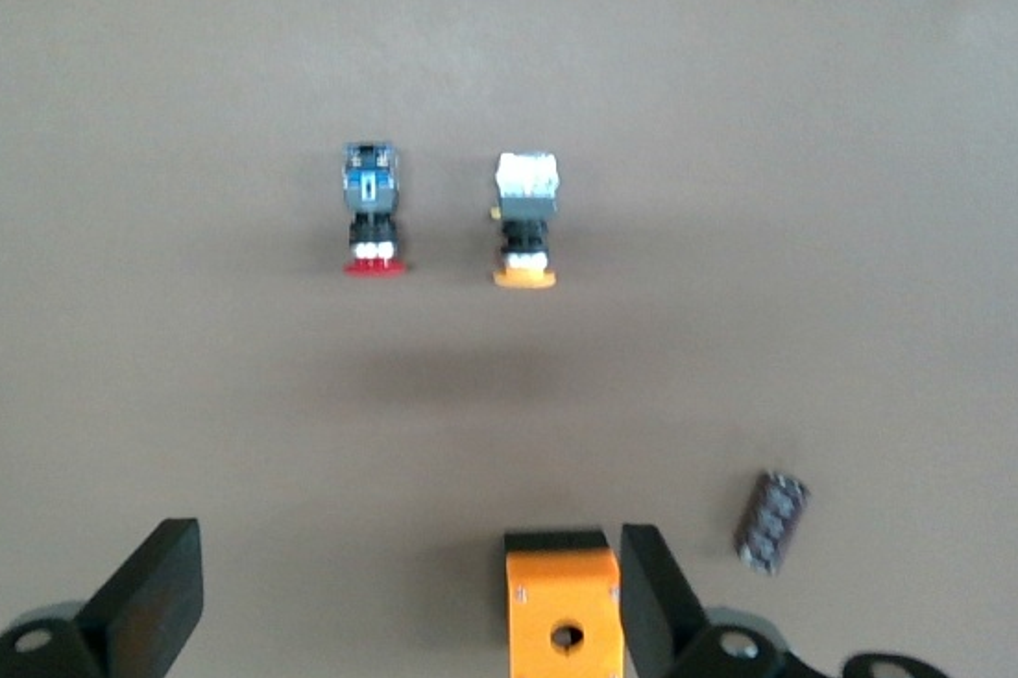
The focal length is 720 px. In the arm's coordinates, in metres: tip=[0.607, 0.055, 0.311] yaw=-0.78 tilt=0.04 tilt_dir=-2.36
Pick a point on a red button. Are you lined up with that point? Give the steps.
Red button: pixel (374, 209)
Going straight down, the gripper lands at: (443, 299)
Gap right in the picture ≈ -0.040 m
Gap up in the picture ≈ 0.062 m
Picture right, in the arm's axes = (cos(yaw), sin(yaw)) = (cos(-0.78), sin(-0.78)) = (0.711, -0.703)
Picture up, in the arm's axes = (-sin(yaw), cos(yaw)) = (0.703, 0.711)
Move = gap right · picture right + gap up · picture up = -0.040 · (0.711, -0.703) + 0.062 · (0.703, 0.711) = (0.015, 0.072) m
New position = tip + move = (0.607, 0.055) + (0.015, 0.072) = (0.622, 0.127) m
Length of the move = √(0.015² + 0.072²) = 0.074 m
Lined up (within 0.02 m)? 0.074 ≥ 0.02, so no
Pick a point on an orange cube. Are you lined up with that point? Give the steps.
Orange cube: pixel (560, 612)
Going straight down, the gripper lands at: (443, 299)
Gap right in the picture ≈ 0.071 m
Gap up in the picture ≈ -0.190 m
Picture right, in the arm's axes = (cos(yaw), sin(yaw)) = (cos(-0.78), sin(-0.78)) = (0.711, -0.703)
Picture up, in the arm's axes = (-sin(yaw), cos(yaw)) = (0.703, 0.711)
Move = gap right · picture right + gap up · picture up = 0.071 · (0.711, -0.703) + (-0.190) · (0.703, 0.711) = (-0.083, -0.185) m
New position = tip + move = (0.607, 0.055) + (-0.083, -0.185) = (0.524, -0.130) m
Length of the move = √((-0.083)² + (-0.185)²) = 0.203 m
Lined up (within 0.02 m)? 0.203 ≥ 0.02, so no
